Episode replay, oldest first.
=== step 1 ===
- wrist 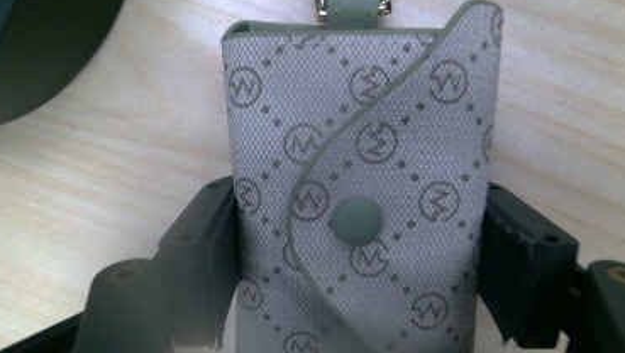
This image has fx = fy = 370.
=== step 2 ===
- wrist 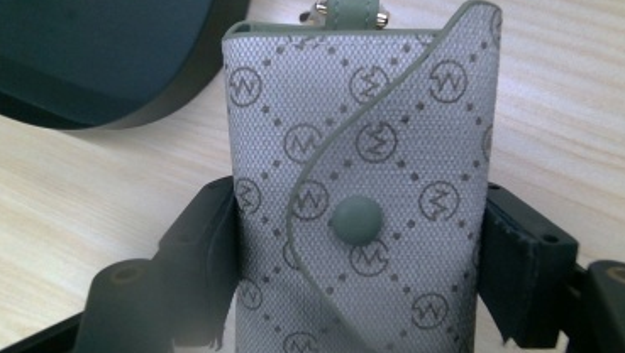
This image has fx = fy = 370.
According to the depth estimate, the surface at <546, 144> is 6.0 in from the camera.
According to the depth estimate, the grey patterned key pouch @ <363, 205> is 2.8 in from the camera.
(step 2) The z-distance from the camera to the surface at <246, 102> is 2.8 in.
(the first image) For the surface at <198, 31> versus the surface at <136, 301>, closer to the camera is the surface at <136, 301>.
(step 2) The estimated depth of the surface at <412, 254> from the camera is 2.9 in.
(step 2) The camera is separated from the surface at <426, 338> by 3.1 in.
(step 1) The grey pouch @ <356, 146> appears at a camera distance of 2.9 in.
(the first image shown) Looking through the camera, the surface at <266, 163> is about 2.8 in away.
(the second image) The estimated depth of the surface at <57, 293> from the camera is 7.9 in.
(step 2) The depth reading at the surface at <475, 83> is 2.7 in.
